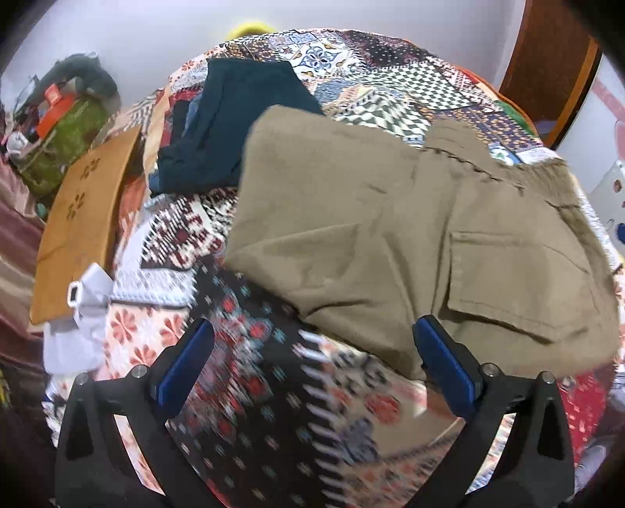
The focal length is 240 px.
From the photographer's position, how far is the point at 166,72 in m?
0.90

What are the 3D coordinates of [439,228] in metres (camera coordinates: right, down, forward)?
(0.072, -0.013, 0.125)

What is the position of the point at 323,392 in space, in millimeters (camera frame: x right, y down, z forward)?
(5, 67, 100)

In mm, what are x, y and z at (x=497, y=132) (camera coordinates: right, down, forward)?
(349, -227, 314)

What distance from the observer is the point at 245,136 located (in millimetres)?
303

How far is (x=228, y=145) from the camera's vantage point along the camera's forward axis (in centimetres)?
29.6

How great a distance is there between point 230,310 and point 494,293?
0.545 feet

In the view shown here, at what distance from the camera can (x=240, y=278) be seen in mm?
168

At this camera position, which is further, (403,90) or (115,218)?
(403,90)

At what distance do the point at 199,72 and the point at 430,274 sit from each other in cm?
65.5

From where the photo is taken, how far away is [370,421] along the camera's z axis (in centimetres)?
8.6

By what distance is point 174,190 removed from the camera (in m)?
0.28

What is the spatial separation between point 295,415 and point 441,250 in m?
0.12

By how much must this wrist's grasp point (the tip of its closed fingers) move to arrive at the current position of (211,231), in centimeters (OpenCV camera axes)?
(-12.4, -5.9, 14.3)

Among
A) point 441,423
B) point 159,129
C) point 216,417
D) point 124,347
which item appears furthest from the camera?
point 159,129

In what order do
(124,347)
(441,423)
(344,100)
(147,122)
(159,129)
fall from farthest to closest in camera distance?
1. (147,122)
2. (159,129)
3. (344,100)
4. (124,347)
5. (441,423)

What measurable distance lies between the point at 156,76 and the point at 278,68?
3.885 ft

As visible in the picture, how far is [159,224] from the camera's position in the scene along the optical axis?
0.27 metres

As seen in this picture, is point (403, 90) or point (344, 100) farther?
point (403, 90)

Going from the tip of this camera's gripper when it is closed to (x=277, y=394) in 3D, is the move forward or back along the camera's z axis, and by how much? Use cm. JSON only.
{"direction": "back", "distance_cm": 2.5}

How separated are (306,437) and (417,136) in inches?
12.32

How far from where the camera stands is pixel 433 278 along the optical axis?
0.375 feet

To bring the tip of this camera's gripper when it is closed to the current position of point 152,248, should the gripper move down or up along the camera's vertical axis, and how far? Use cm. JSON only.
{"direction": "up", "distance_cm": 3.9}

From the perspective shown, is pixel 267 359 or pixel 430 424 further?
pixel 267 359

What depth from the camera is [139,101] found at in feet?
1.95

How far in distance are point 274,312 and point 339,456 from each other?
0.09 meters

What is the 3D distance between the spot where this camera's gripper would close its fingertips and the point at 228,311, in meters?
0.07
